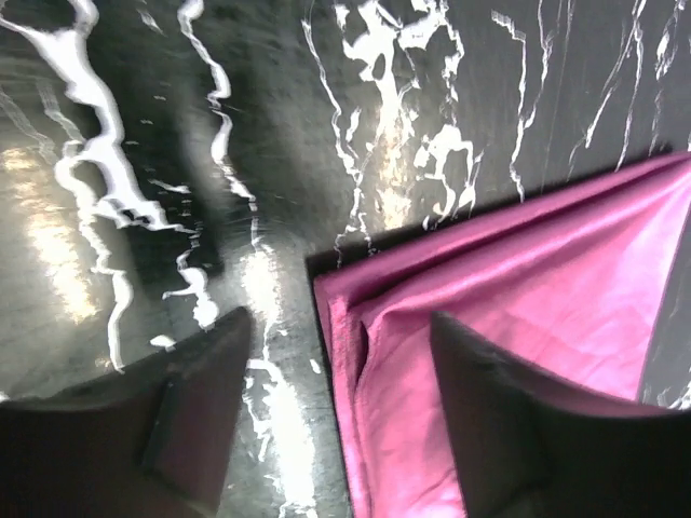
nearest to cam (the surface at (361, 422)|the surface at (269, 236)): The surface at (269, 236).
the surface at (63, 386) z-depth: 0.155 m.
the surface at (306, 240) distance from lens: 0.173 m.
